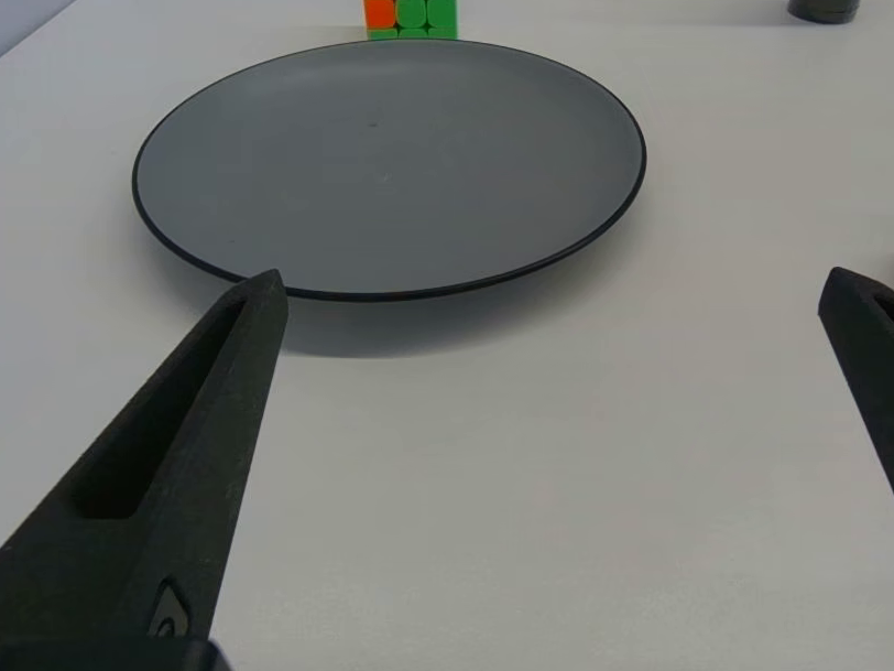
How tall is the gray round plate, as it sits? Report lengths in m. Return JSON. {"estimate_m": 0.02}
